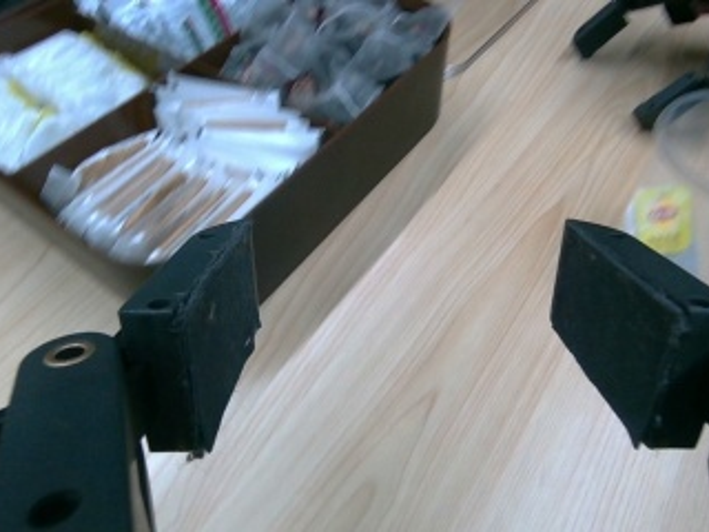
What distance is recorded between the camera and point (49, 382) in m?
0.067

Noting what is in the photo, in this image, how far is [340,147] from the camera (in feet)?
0.797

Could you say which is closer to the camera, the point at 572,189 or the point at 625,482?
the point at 625,482

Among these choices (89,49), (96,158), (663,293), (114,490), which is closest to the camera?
(114,490)

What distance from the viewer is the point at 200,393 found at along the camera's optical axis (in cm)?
8.0

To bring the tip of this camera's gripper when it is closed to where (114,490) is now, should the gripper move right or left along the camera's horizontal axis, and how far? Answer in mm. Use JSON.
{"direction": "left", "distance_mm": 39}

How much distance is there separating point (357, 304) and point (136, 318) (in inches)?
7.16

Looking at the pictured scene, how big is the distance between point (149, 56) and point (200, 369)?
1.008 ft

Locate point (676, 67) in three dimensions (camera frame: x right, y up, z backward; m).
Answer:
(0.250, 0.153, -0.359)

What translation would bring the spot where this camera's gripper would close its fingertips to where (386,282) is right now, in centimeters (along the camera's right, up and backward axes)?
(0.3, -0.7, -14.7)

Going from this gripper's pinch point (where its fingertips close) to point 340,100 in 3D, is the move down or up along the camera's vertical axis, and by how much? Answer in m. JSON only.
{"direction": "up", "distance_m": 0.089}

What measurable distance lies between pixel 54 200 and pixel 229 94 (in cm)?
10.5

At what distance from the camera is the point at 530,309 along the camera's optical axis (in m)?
0.244

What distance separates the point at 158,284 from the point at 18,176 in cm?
21.2

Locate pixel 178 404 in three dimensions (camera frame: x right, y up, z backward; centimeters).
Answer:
(-2.8, -2.2, -7.8)

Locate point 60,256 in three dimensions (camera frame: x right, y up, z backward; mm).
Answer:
(-168, 6, -281)

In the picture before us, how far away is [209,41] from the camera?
1.035 feet

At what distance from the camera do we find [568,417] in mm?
212

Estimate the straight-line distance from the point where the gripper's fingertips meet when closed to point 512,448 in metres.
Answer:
0.134

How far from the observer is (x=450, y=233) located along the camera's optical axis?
0.275 m

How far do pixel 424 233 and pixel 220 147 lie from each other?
120 mm

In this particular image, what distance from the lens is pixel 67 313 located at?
0.258m

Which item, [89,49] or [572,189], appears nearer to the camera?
[572,189]

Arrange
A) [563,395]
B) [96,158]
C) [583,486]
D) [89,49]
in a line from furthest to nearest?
[89,49] → [96,158] → [563,395] → [583,486]

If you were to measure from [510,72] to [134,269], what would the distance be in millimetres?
305

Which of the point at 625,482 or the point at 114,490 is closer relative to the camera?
the point at 114,490

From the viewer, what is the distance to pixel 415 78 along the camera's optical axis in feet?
0.896
